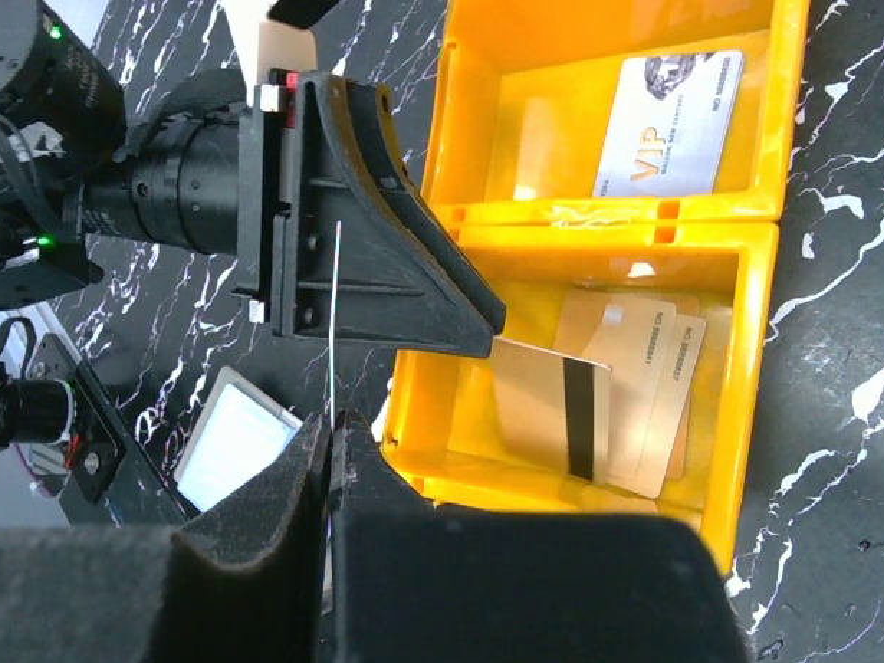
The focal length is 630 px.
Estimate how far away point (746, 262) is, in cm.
20.9
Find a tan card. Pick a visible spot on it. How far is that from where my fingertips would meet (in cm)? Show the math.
Where the fingertips would meet: pixel (331, 425), depth ≈ 14.9 cm
Tan card: pixel (552, 387), depth ≈ 28.1 cm
Forward = object depth - fingertip depth = 28.1 - 14.9 = 13.2 cm
Right of the fingertips ≈ 9.2 cm
Down from the fingertips ≈ -0.1 cm
Total distance = sqrt(forward^2 + right^2 + down^2) = sqrt(13.2^2 + 9.2^2 + (-0.1)^2) = 16.1 cm
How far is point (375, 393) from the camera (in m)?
0.394
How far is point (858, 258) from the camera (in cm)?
25.2
